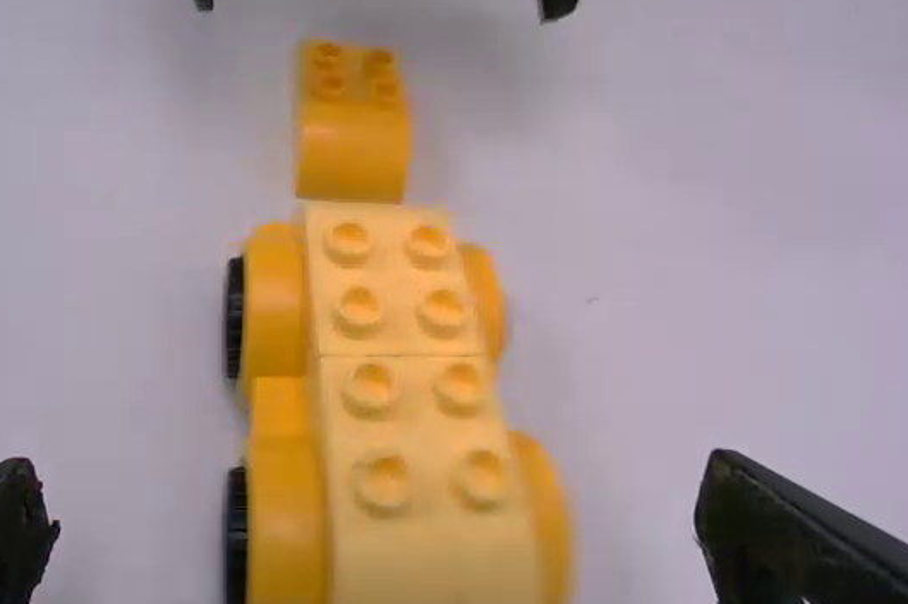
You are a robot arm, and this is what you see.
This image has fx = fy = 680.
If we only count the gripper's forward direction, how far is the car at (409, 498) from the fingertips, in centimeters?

0.5 centimeters.

